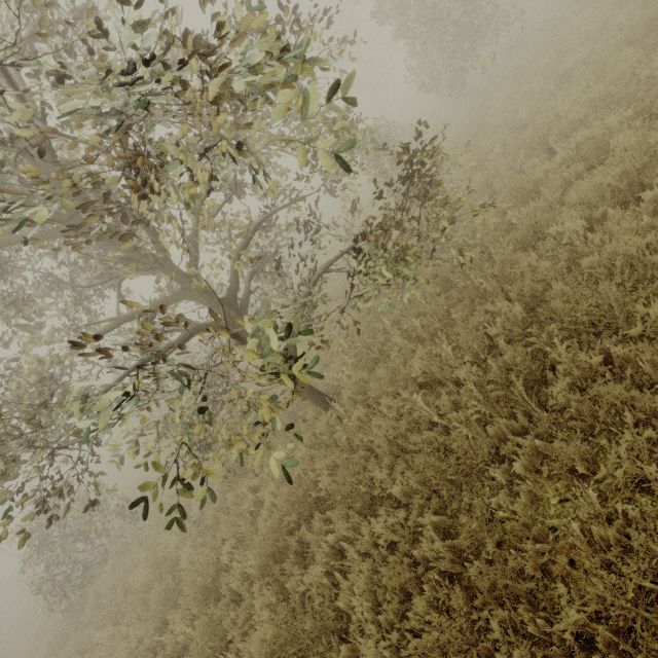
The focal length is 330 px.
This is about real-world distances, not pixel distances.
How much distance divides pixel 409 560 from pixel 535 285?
384 centimetres

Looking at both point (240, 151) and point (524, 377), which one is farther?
point (524, 377)

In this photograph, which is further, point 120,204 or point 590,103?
point 590,103

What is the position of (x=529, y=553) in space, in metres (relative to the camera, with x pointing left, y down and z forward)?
(-1.78, 1.99, 2.92)

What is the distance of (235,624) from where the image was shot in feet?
17.3

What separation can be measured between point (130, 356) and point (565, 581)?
8.50 metres

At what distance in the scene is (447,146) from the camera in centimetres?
1267

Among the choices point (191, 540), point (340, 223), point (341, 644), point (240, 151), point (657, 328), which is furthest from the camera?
point (340, 223)

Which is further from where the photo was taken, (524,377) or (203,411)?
(524,377)

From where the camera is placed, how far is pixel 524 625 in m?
2.55

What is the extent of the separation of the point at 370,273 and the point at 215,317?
3051 mm

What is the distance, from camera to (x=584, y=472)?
3.01 m

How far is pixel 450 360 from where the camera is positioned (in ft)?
16.0

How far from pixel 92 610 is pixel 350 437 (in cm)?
1078

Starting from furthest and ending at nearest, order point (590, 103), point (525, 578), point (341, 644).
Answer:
point (590, 103)
point (341, 644)
point (525, 578)

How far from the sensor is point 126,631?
25.0ft

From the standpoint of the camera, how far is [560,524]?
3014mm

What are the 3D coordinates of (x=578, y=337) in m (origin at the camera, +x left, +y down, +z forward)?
(-2.95, 0.10, 3.89)

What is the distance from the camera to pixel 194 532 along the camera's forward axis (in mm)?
8219

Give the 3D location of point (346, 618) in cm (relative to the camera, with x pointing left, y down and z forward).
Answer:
(-22, 355, 404)

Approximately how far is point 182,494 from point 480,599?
2.60m

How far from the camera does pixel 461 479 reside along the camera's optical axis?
390cm
